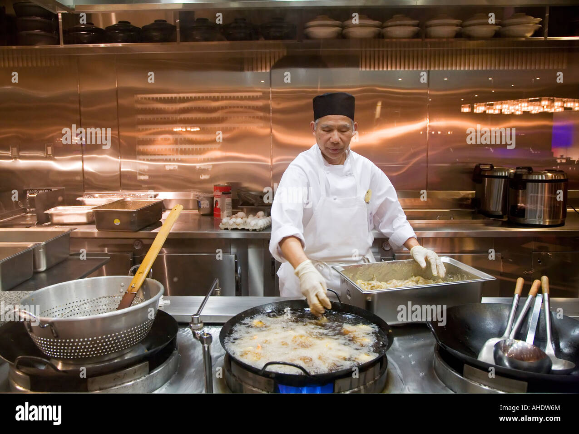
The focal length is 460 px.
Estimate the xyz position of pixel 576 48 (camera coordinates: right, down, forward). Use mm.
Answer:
(2550, -1495, 4130)

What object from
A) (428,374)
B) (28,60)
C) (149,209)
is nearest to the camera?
(428,374)

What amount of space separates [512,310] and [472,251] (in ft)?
7.64

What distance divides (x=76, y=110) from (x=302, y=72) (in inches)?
84.3

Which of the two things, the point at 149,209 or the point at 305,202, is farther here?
the point at 149,209

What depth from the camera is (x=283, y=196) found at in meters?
2.13

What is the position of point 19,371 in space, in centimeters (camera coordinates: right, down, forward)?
(-65, 37, 112)

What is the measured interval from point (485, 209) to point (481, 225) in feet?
1.28

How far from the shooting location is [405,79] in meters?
4.20

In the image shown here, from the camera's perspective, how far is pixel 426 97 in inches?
166

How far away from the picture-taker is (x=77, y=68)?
14.1 ft

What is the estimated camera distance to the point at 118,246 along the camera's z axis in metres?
3.53

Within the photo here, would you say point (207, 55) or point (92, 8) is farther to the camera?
point (207, 55)

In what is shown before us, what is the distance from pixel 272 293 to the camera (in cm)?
367

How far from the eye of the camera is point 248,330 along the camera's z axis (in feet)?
4.60

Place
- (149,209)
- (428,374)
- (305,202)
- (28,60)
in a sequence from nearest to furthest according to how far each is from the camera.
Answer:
(428,374) < (305,202) < (149,209) < (28,60)

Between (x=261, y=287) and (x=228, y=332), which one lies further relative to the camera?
(x=261, y=287)

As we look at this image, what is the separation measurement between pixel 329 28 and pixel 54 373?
11.1ft

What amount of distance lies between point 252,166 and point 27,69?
7.45ft

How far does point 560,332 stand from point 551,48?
145 inches

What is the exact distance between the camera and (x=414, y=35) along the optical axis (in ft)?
12.5

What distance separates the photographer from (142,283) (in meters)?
1.37

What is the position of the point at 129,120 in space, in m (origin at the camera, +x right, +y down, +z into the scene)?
(-1.50, -0.91, 4.34)
